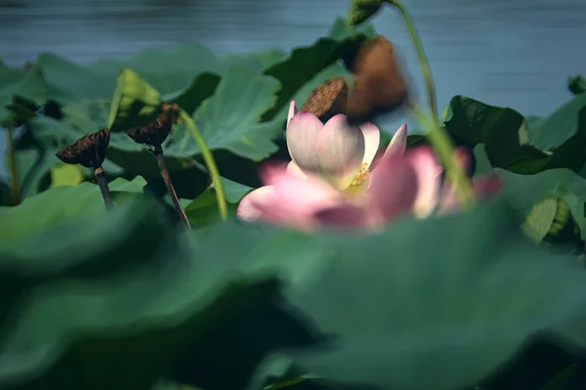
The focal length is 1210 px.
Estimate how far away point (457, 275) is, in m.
1.053
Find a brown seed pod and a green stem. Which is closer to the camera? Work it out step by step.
Brown seed pod: at (375, 82), depth: about 126.9 cm
Green stem: at (208, 163), depth: about 155.7 cm
Comparison: 126.9 < 155.7
Closer to the camera: brown seed pod
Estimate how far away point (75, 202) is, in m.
1.363
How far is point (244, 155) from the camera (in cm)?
209.1
